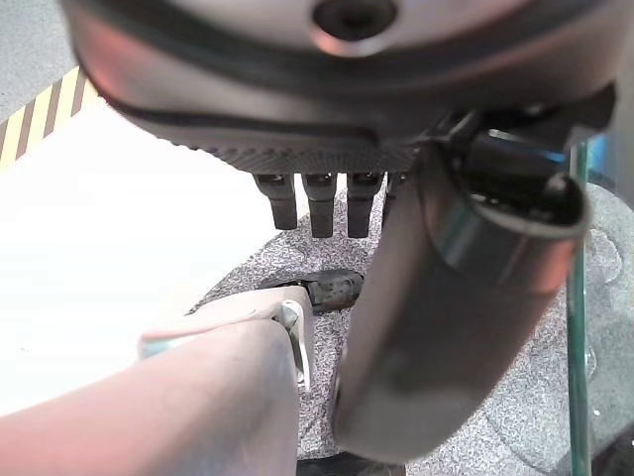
Question: Depth-wise, which is further back, the surface at (323,182) or the surface at (105,76)?
Answer: surface at (323,182)

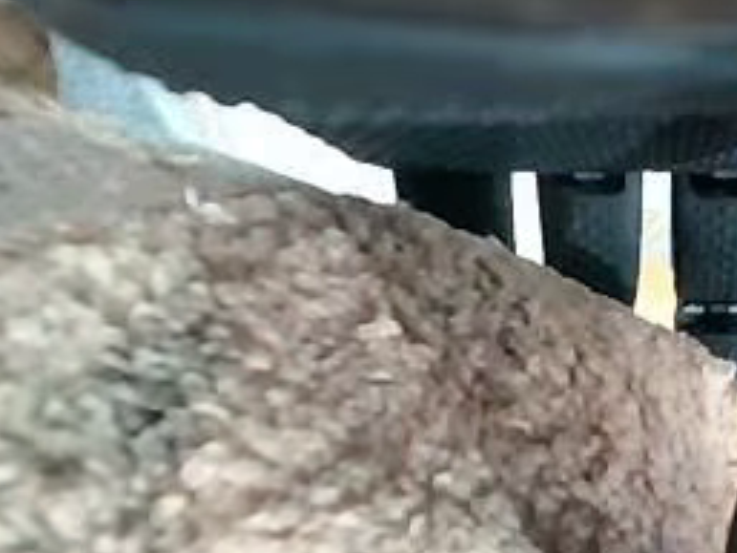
Question: Depth-wise, which is further back, the surface at (15,136) or the surface at (391,416)?
Answer: surface at (15,136)

